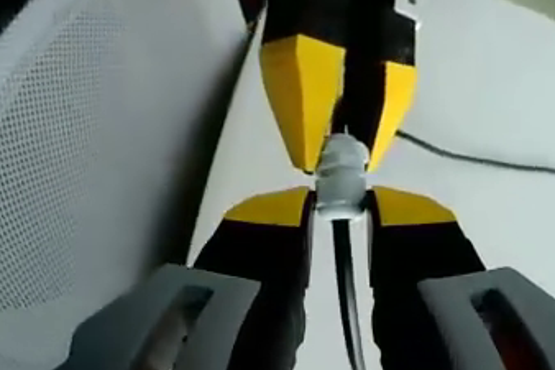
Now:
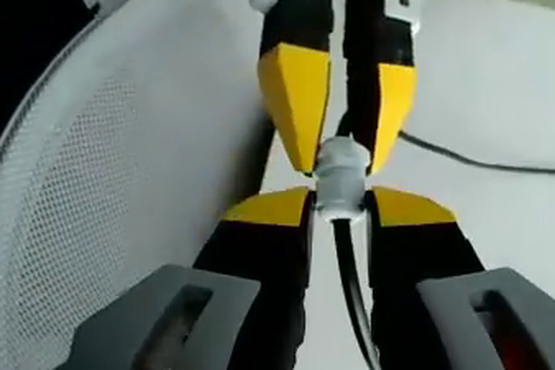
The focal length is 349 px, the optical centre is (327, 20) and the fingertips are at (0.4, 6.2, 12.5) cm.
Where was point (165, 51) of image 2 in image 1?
[126, 6]
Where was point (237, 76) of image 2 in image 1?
[200, 40]
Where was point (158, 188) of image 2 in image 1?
[112, 151]
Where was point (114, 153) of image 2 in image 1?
[66, 109]
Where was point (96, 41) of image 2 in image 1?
out of view
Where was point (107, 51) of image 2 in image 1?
[67, 1]
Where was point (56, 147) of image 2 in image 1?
[11, 96]
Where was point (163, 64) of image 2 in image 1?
[123, 20]
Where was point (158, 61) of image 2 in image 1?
[119, 16]
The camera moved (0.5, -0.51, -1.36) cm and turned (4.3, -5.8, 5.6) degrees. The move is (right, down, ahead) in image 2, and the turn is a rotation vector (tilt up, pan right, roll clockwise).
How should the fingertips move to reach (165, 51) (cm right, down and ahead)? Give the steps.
Match in image 1: (126, 6)
Lens distortion: too large to triangulate
Depth by eye ≈ 27.2 cm
Right of the camera ≈ -13.7 cm
Down from the camera ≈ 2.6 cm
From the fingertips = (right, down, depth) - fingertips = (-13.7, 2.6, 27.2) - (0.4, 6.2, 12.5) = (-14.1, -3.6, 14.7) cm
Between the fingers? no
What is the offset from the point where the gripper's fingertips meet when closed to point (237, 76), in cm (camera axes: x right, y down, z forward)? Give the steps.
Match in image 1: (200, 40)
Lens distortion: small
With the camera's turn undone = (200, 40) rotated by (-4.3, 5.8, -5.6) degrees = (242, 76)
Disparity in x = 242 - 237 = 5 px, too small to triangulate
Depth by eye ≈ 35.3 cm
Right of the camera ≈ -9.4 cm
Down from the camera ≈ 5.8 cm
From the fingertips = (right, down, depth) - fingertips = (-9.4, 5.8, 35.3) - (0.4, 6.2, 12.5) = (-9.8, -0.4, 22.8) cm
Between the fingers? no
